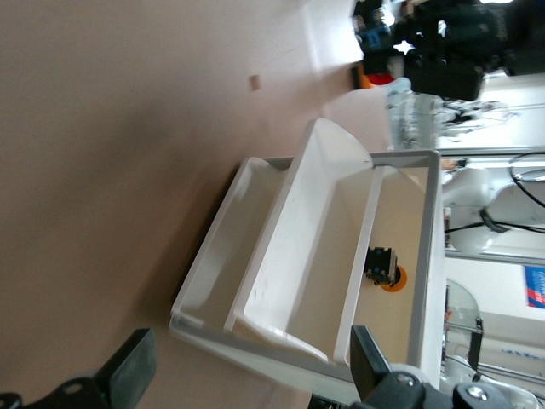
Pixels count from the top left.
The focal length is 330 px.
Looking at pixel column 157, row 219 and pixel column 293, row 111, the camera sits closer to pixel column 157, row 219.
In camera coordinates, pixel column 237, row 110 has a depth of fifty-two centimetres.
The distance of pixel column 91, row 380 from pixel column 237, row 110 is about forty-six centimetres.
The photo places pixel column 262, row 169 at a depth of fifty-two centimetres.
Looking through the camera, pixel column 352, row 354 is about fourteen centimetres away.
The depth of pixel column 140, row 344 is thirteen centimetres.
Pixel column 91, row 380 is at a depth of eleven centimetres.
